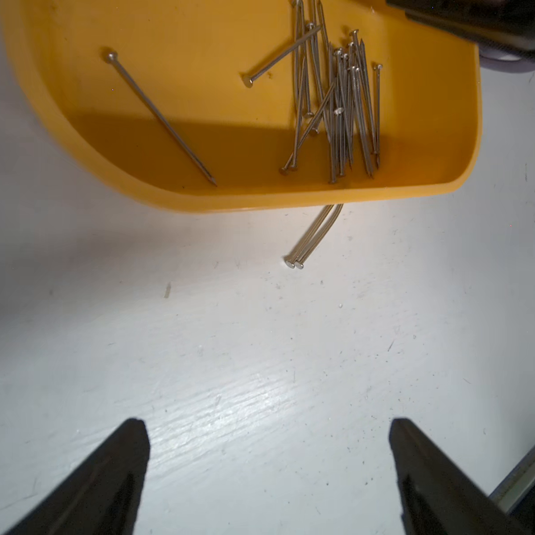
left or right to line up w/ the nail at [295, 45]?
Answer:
right
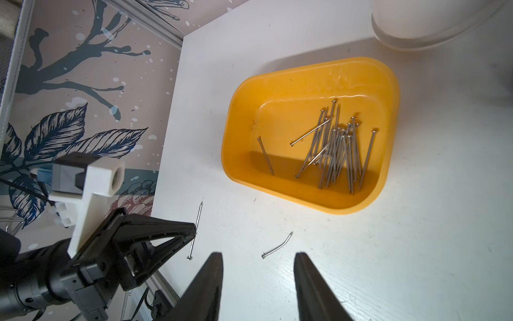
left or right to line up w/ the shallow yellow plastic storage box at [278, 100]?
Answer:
right
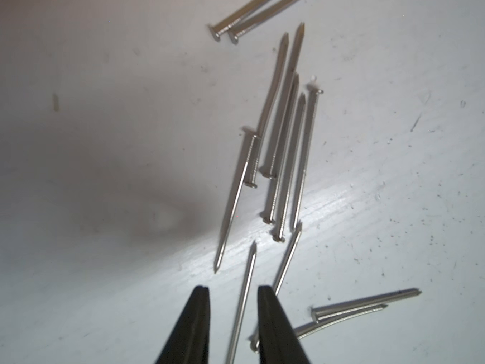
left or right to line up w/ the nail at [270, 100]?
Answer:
right
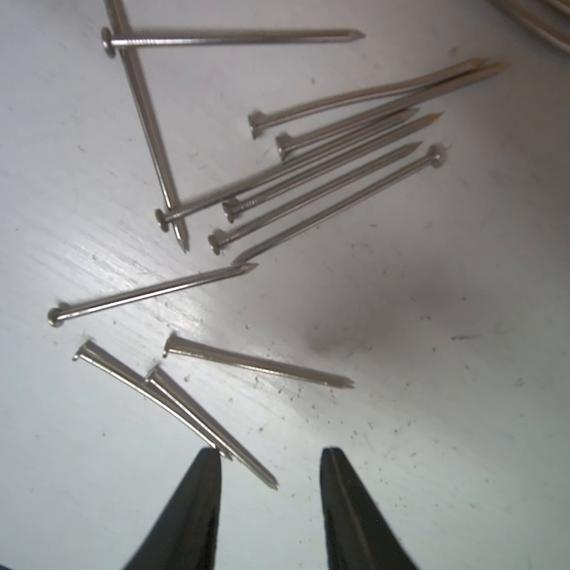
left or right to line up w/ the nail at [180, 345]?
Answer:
left
